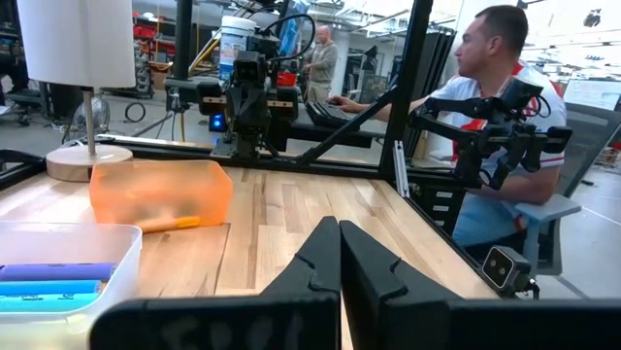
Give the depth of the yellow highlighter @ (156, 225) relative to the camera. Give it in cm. About 42.5cm.
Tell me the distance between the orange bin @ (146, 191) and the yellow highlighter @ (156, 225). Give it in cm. Just about 4.9cm.
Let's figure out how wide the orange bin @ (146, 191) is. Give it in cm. Best guess: 8.4cm.
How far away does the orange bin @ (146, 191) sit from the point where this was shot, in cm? It's roughly 41.1cm from the lens.
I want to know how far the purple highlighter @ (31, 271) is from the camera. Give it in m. Maybe 0.306m.
